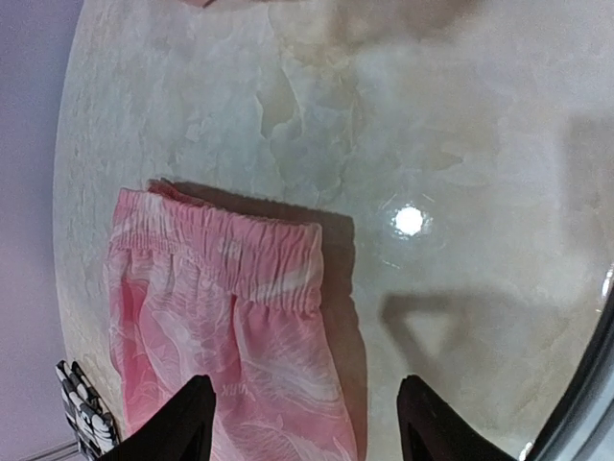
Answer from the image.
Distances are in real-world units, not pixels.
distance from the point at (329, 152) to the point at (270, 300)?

Just about 3.2 in.

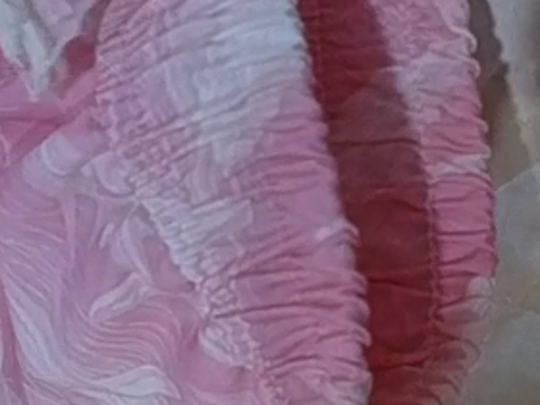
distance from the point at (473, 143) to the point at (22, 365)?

Just about 6.8 in.

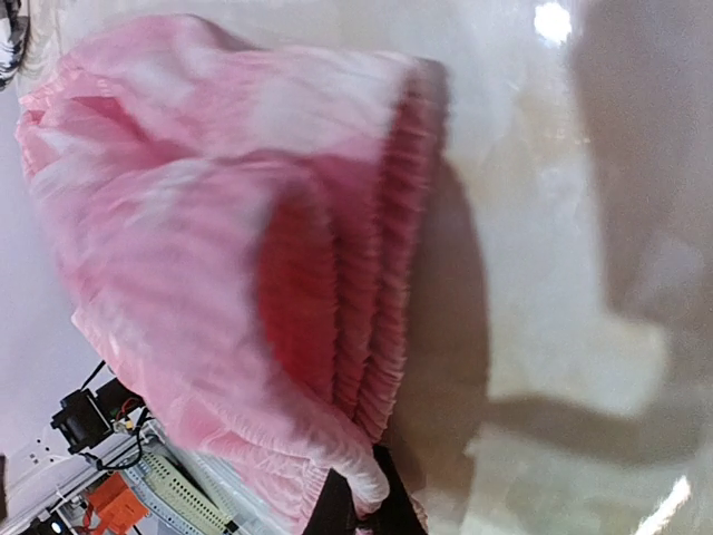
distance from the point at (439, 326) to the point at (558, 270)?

Just about 1.3 in.

